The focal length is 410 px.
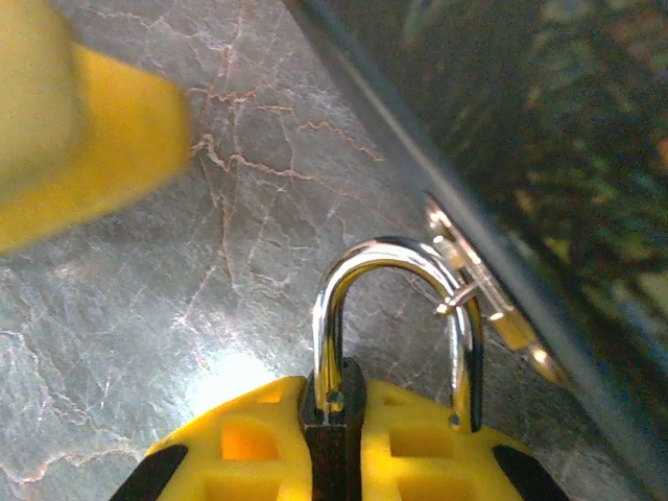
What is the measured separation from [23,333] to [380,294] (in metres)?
0.120

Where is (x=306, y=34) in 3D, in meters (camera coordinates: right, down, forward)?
(-0.009, -0.061, 0.116)

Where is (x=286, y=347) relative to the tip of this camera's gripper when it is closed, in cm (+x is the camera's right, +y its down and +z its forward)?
(-1.4, -0.8, 1.7)

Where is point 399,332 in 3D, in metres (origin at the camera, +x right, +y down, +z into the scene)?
(0.015, 0.022, 0.103)

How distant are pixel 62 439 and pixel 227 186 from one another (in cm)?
9.5

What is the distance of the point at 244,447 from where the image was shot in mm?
73

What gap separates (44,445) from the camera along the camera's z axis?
0.420ft

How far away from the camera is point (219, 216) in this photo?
119mm

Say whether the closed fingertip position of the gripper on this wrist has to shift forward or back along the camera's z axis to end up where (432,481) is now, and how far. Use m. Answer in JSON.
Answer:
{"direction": "back", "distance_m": 0.035}

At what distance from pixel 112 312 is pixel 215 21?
96 mm

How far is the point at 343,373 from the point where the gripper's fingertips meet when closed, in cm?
1.0

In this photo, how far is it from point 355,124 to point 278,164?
0.080ft

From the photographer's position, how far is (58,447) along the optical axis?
12.6 cm

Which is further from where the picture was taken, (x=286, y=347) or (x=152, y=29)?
(x=152, y=29)

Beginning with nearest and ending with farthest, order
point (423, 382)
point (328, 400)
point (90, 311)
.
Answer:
point (328, 400), point (423, 382), point (90, 311)

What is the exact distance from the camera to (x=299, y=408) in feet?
0.254

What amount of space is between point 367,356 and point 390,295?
0.017m

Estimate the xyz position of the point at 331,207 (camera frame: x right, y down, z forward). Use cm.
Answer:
(-0.2, -1.1, 11.1)

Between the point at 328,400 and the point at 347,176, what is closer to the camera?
the point at 328,400

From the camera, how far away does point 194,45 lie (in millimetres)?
126

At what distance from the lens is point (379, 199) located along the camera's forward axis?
0.352 feet

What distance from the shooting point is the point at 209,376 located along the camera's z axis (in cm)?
11.6

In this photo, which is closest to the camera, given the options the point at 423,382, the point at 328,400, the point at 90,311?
the point at 328,400

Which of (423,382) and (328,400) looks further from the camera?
(423,382)

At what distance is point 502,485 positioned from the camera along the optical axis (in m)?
0.055

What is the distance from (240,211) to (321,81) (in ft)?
0.142

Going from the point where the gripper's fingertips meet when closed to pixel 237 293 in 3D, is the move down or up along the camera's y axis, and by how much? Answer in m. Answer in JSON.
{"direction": "up", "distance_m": 0.022}
